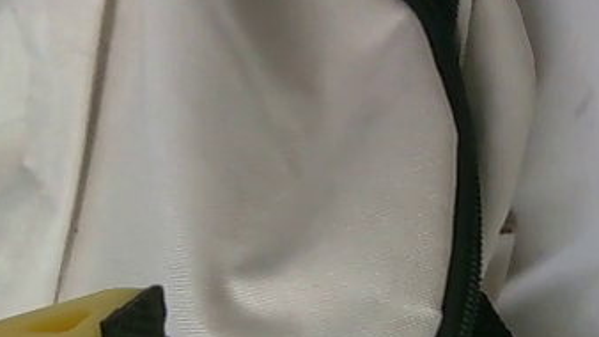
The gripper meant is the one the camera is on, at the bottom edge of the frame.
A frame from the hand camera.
To grasp the black zipper located at [468, 185], the jaws have to slide right.
Along the gripper's pointing direction, the black zipper located at [468, 185] lies ahead of the fingertips by 8 centimetres.
